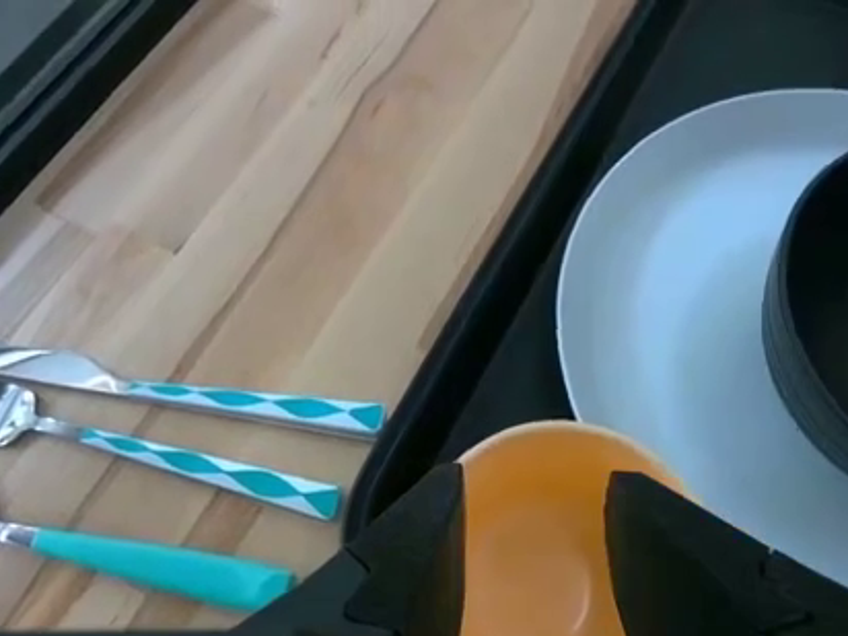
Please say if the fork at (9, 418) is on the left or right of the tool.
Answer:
left
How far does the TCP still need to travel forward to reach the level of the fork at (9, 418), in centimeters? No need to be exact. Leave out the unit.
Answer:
17
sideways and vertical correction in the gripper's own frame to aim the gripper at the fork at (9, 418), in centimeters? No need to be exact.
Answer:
left 22, down 6
